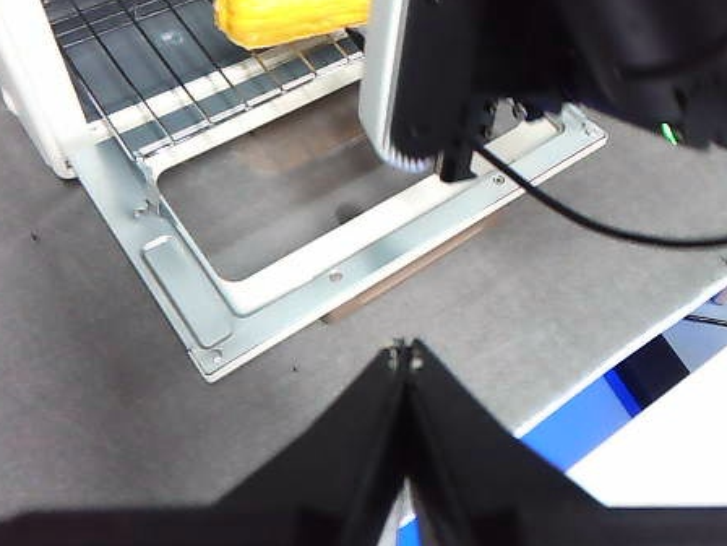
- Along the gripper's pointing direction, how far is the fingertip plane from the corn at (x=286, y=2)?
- ~12.5 inches
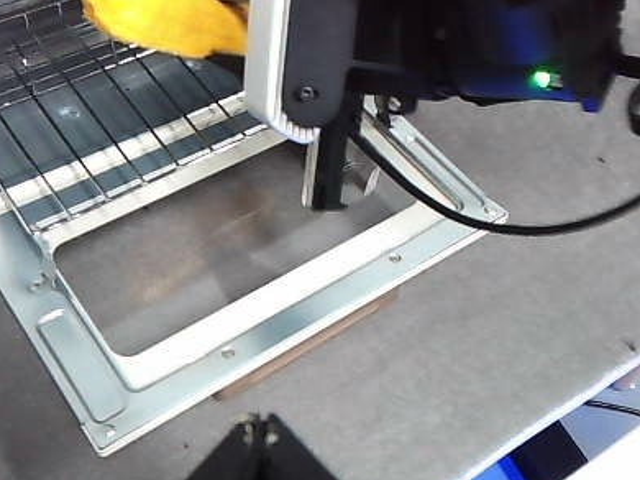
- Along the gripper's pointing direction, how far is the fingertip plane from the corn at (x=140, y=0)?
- ~7.1 inches
